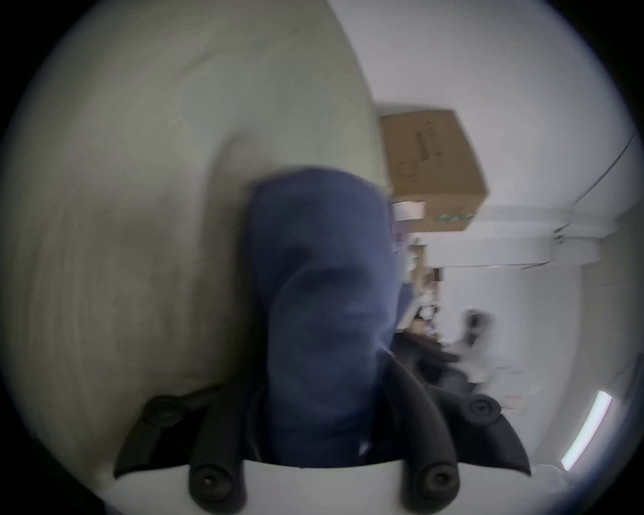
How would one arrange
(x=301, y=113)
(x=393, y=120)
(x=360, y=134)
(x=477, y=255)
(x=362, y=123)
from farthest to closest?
(x=477, y=255), (x=393, y=120), (x=362, y=123), (x=360, y=134), (x=301, y=113)

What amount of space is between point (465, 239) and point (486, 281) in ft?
2.566

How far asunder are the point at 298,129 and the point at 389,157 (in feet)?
3.023

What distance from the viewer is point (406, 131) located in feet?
2.731

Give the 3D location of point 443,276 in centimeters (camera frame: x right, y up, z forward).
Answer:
(193.1, -29.3, 263.7)

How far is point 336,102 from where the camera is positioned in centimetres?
18.4

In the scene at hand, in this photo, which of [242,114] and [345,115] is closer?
[242,114]

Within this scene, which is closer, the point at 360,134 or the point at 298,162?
the point at 298,162

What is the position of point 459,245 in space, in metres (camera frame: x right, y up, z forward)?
(2.113, 0.197, 2.450)

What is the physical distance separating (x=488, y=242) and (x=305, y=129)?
10.936ft

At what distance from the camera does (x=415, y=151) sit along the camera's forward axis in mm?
795

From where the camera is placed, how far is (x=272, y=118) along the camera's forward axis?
8.7 cm

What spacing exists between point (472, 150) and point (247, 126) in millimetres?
1108

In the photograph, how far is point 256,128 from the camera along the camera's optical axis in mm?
77

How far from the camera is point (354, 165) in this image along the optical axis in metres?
0.242

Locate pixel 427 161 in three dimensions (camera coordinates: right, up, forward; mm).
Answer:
(509, 472, 762)

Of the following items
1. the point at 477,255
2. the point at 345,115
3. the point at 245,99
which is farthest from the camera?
the point at 477,255

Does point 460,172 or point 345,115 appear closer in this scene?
point 345,115

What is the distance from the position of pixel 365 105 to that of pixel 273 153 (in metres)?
0.503

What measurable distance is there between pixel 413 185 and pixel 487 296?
2.831 meters

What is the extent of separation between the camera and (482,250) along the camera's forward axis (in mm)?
2280

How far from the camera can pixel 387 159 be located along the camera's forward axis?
2.781 feet

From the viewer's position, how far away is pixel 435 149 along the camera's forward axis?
0.752 meters
